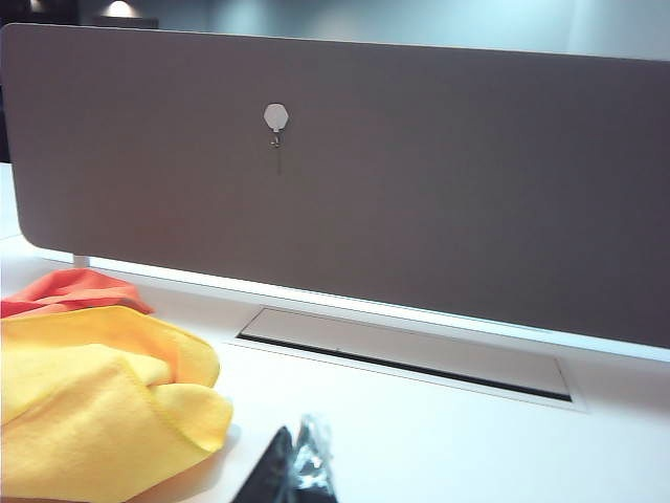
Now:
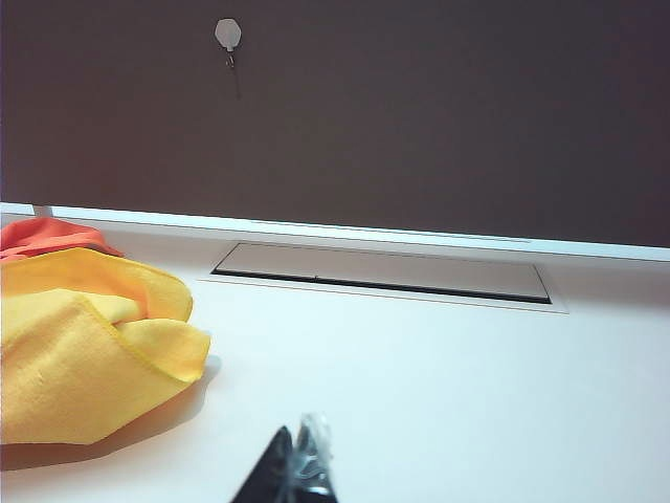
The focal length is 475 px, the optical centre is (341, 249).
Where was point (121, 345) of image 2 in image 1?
[154, 409]
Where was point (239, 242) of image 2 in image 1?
[264, 307]
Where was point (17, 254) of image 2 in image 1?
[57, 303]
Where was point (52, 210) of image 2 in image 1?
[90, 260]
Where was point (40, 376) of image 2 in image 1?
[74, 433]
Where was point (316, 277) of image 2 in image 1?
[339, 350]
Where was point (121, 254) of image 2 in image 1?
[152, 310]
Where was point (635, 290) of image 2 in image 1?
[657, 394]
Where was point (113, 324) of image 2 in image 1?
[147, 386]
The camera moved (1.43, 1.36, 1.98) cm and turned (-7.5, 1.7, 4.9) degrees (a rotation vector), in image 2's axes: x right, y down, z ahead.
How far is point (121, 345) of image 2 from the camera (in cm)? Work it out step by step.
In image 1: (154, 409)
Lens distortion: small
Without the rotation = (154, 409) rotated by (7.5, -1.7, -4.9) degrees = (156, 359)
Shift in x = 156 − 121 = 35 px
Pixels from centre = 156 − 341 = -185 px
Depth = (focal length × move right − pixels from centre × move ahead) ÷ shift = (475 × 1.43 − (-185) × 1.98) ÷ 35 = (679.25 − (-366.3)) ÷ 35 = 1045.55 ÷ 35 = 29.9 cm
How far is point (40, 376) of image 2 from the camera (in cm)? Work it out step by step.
In image 1: (74, 433)
Lens distortion: small
Without the rotation = (74, 433) rotated by (7.5, -1.7, -4.9) degrees = (81, 389)
Shift in x = 81 − 40 = 41 px
Pixels from centre = 81 − 341 = -260 px
Depth = (focal length × move right − pixels from centre × move ahead) ÷ shift = (475 × 1.43 − (-260) × 1.98) ÷ 41 = (679.25 − (-514.8)) ÷ 41 = 1194.05 ÷ 41 = 29.1 cm
